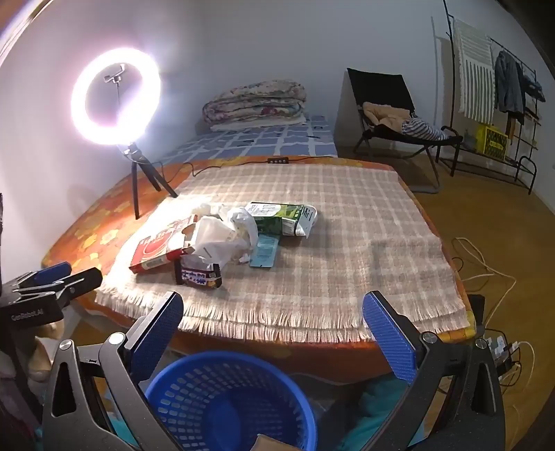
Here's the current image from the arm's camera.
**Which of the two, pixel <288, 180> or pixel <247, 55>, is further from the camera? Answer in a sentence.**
Pixel <247, 55> is the farther one.

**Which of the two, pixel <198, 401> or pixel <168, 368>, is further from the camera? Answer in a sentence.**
Pixel <198, 401> is the farther one.

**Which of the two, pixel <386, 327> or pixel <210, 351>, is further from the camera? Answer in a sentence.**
Pixel <210, 351> is the farther one.

